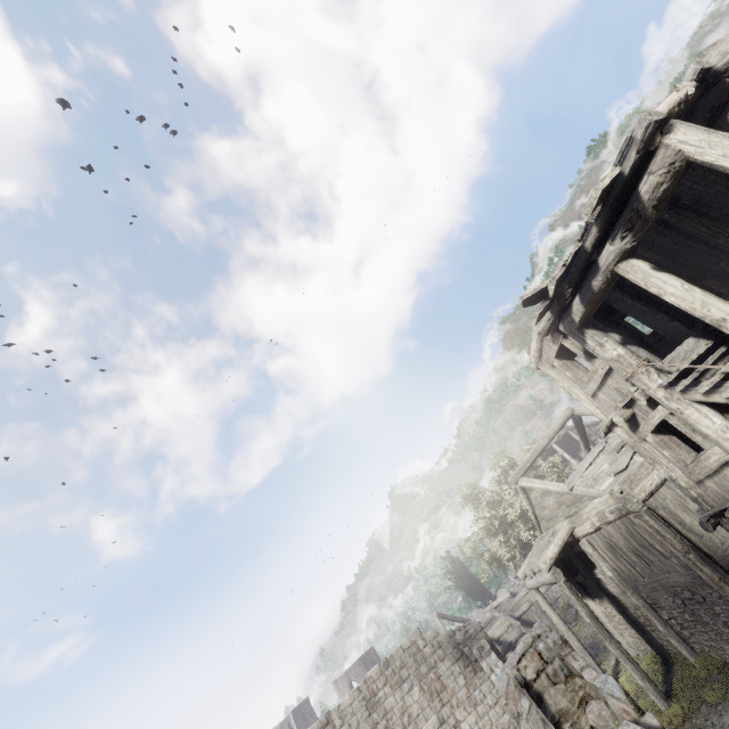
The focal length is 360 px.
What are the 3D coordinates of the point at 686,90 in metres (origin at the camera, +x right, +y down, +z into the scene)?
(5.31, -4.52, 6.02)

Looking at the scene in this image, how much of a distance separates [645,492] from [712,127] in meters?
10.7

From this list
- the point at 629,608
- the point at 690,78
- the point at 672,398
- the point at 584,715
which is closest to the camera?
the point at 584,715

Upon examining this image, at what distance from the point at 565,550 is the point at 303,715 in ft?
132

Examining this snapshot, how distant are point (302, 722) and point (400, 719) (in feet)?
106

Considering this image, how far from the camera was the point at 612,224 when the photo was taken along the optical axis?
771 cm

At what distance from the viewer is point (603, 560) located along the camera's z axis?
1511cm

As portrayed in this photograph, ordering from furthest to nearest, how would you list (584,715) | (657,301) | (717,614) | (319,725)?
(319,725), (717,614), (657,301), (584,715)

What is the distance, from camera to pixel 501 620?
2914 cm

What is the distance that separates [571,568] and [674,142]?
65.2 feet

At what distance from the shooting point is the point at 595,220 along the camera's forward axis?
6.83 metres

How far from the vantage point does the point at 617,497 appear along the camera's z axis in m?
12.5

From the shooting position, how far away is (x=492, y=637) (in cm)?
2864

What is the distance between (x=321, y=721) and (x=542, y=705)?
16.1m

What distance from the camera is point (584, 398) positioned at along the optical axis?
10.3 meters

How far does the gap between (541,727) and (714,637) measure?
37.5 feet

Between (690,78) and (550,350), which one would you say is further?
(550,350)

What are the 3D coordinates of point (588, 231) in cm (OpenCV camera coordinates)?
(442, -262, 720)

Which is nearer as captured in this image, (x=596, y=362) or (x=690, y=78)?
(x=690, y=78)

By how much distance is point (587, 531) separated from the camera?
49.3ft

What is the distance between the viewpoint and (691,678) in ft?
41.9

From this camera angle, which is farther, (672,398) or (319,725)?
(319,725)

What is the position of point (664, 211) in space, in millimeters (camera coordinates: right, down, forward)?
(6514, -3325, 7910)
